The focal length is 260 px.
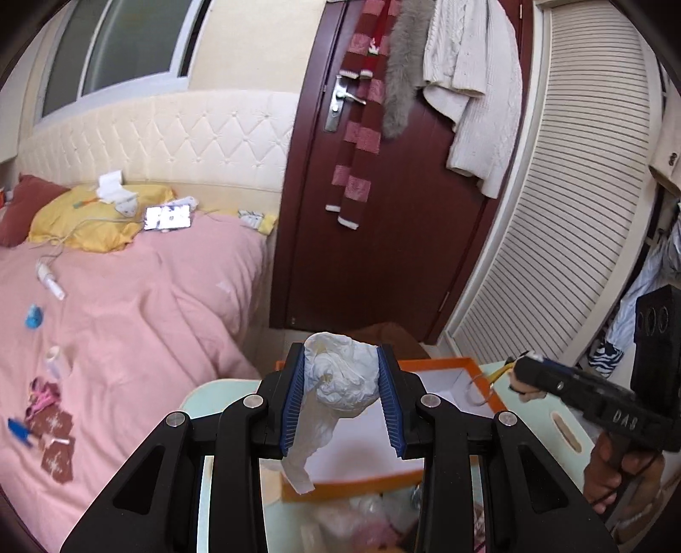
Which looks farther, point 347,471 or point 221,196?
point 221,196

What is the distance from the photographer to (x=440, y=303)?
43.06 inches

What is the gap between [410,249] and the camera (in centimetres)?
95.7

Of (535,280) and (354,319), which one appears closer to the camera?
(535,280)

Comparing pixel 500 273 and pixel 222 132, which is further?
pixel 500 273

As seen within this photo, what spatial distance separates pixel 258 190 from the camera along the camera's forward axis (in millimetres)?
805

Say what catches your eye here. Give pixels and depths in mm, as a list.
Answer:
- pale green bench (548, 408): 299 mm

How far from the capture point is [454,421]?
0.209 ft

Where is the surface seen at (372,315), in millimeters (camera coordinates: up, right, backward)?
(-131, 145, -1106)

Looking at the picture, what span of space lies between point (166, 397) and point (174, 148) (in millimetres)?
820

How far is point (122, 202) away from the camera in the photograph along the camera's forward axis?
1.778 ft

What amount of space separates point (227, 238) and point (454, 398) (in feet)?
2.047

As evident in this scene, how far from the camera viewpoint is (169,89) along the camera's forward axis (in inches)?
22.52

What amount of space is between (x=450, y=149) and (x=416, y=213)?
0.868 feet

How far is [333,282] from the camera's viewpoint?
1.010m

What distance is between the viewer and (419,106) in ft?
2.246

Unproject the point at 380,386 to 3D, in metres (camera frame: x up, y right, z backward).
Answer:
(-0.043, 0.018, -0.104)

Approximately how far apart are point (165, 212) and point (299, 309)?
64.1 cm
